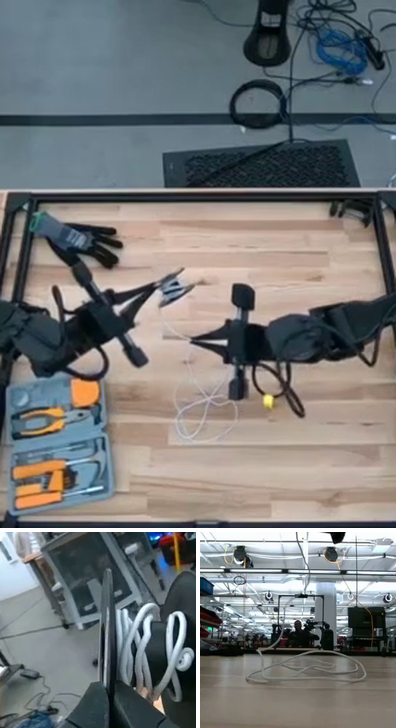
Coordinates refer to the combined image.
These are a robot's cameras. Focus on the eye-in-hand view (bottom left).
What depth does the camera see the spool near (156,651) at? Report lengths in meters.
0.137m or so.
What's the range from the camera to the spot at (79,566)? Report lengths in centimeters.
Around 229.3cm.
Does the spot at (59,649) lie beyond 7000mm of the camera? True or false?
False.
